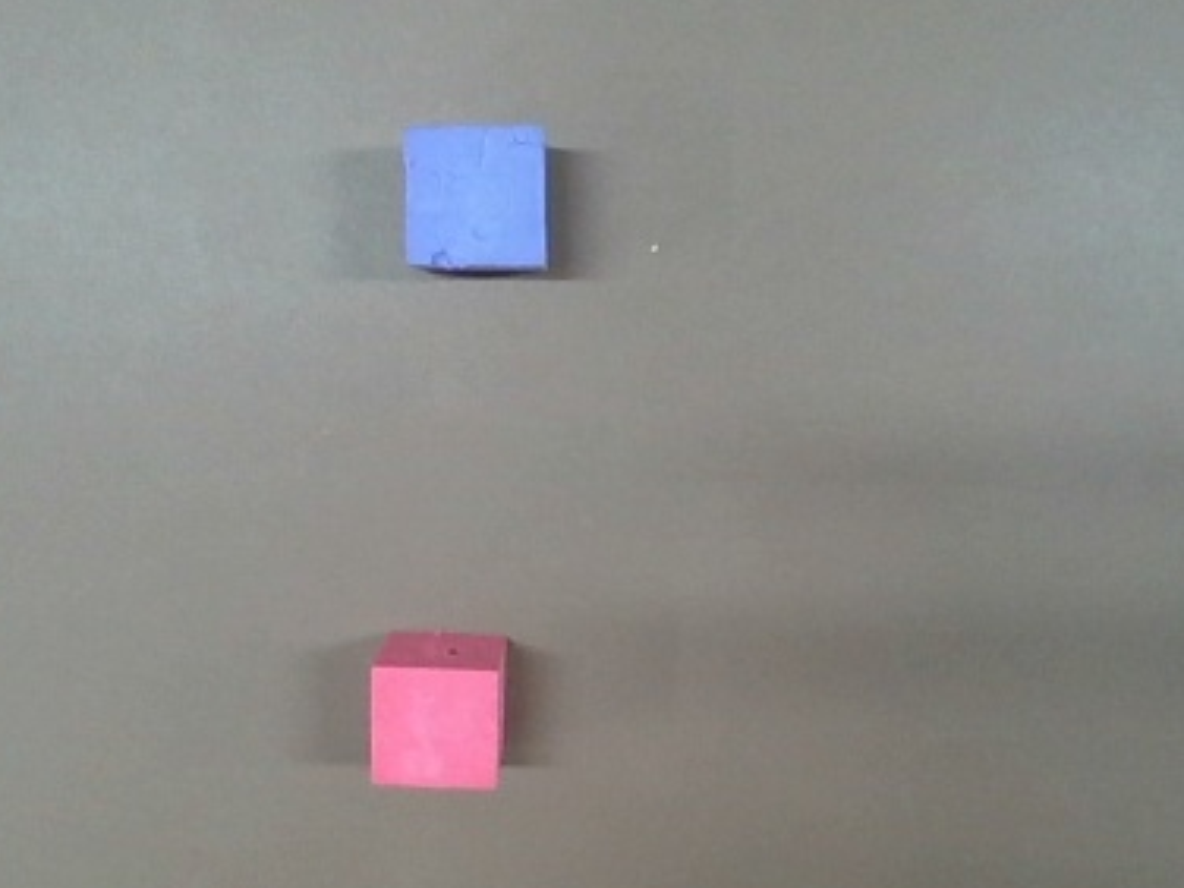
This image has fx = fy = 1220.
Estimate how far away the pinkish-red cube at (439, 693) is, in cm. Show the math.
Actual span ≈ 7.4 cm
Edges: (439, 634), (439, 785)
Span in pixels = 785 − 634 = 151 px
Depth = focal length × actual span / span in pixels = 1220 × 7.4 / 151 = 59.8 cm
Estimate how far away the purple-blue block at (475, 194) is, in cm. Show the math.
Actual span ≈ 6.0 cm
Edges: (475, 127), (475, 269)
Span in pixels = 269 − 127 = 142 px
Depth = focal length × actual span / span in pixels = 1220 × 6.0 / 142 = 51.5 cm
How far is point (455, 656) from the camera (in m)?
0.587
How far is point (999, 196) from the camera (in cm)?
58.5
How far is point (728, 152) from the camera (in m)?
0.581
